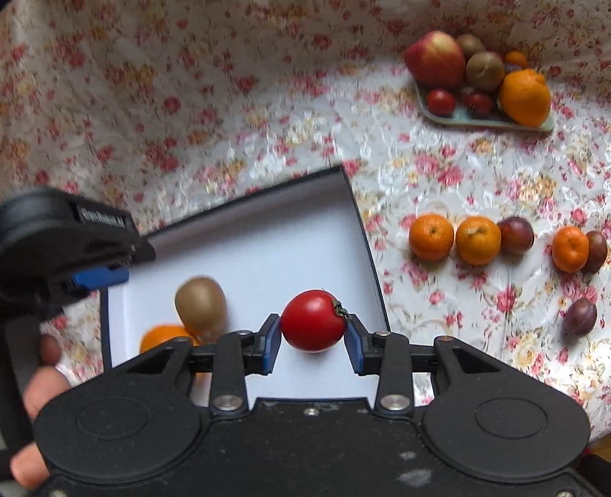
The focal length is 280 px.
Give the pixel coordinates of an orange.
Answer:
[164, 338]

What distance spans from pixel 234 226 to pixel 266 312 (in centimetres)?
9.9

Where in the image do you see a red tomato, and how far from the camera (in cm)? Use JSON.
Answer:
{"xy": [313, 320], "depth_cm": 12.4}

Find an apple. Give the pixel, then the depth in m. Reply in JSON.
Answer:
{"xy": [435, 59], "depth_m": 0.237}

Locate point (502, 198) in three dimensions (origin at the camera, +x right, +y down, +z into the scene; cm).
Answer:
(18.6, -5.2, 23.3)

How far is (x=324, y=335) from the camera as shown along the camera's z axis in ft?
0.407

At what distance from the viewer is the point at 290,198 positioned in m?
0.271

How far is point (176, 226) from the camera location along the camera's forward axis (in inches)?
10.98

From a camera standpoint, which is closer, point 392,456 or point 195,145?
point 392,456

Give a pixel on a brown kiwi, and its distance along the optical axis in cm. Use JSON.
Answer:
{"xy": [201, 304], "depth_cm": 23.3}

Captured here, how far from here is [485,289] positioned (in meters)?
0.214

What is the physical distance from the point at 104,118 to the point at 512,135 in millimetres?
515

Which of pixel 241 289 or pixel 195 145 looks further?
pixel 195 145

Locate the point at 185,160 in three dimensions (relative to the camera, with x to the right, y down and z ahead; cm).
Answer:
(-18.0, -12.8, 36.0)

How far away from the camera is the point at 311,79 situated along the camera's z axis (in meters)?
0.345

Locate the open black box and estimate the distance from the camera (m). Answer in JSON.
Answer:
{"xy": [267, 245], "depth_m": 0.277}

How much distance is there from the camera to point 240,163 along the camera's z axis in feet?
1.088

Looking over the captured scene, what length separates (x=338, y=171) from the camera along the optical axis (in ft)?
0.799

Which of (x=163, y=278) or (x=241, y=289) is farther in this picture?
(x=163, y=278)

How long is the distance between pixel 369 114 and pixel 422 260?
184mm

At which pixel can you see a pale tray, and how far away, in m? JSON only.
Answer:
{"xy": [481, 121], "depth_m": 0.259}

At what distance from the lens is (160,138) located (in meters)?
0.332

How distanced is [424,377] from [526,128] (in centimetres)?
29.1
